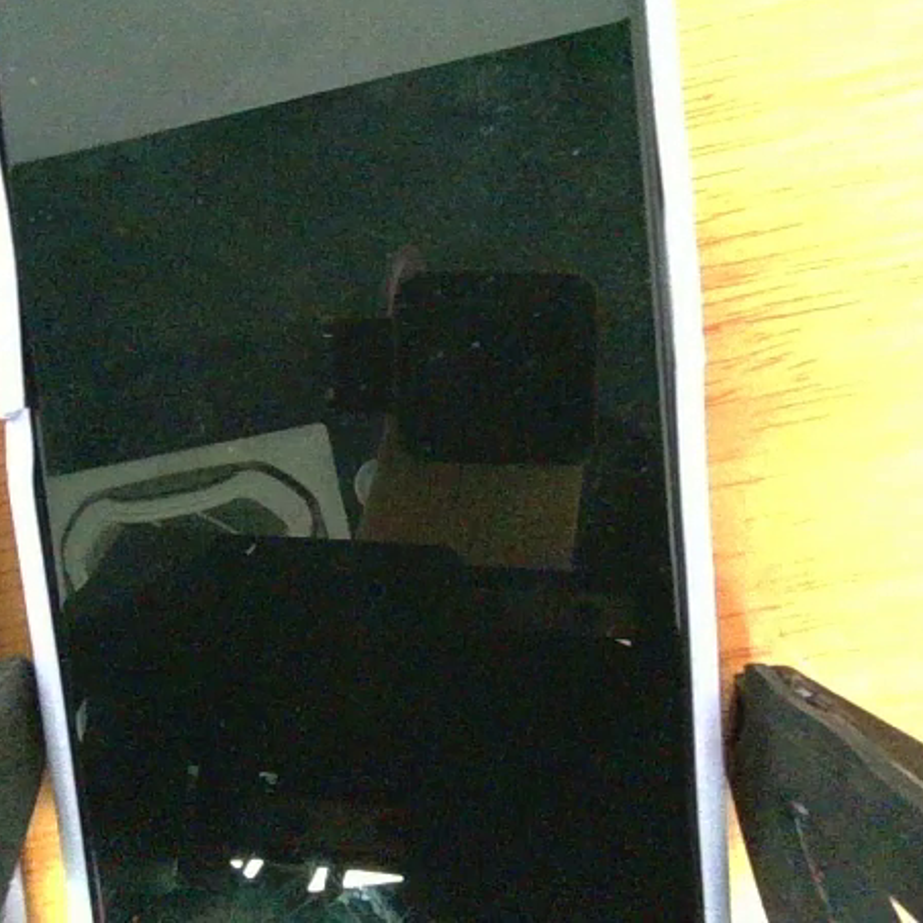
Distance and direction, both horizontal and vertical, from the gripper's aim to the phone near (x=342, y=270)? A rough figure will do.
Answer:
Left: 1 centimeter and up: 5 centimeters
